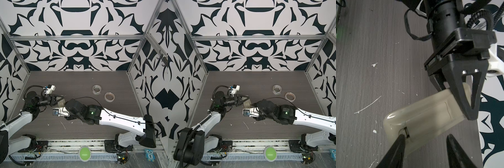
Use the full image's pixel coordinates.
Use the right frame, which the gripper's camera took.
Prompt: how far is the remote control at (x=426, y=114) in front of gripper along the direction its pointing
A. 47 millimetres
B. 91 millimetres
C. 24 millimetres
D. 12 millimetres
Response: C.

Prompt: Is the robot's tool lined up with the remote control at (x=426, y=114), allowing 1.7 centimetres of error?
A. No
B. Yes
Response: B.

